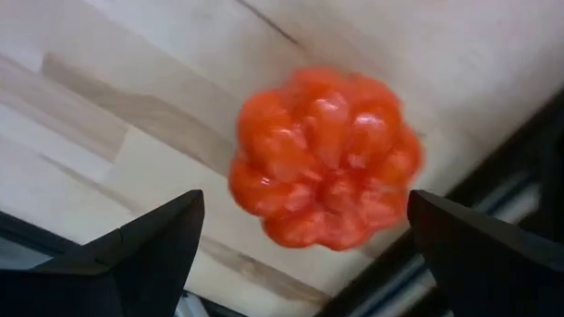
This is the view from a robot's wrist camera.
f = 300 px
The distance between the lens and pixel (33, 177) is 17.9 cm.
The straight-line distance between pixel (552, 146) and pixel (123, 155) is 22.4 cm.
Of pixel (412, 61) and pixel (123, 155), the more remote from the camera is pixel (123, 155).
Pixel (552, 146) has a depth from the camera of 14.4 cm.
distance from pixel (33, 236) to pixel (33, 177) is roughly 4.4 cm
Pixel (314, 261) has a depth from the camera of 20.7 cm.
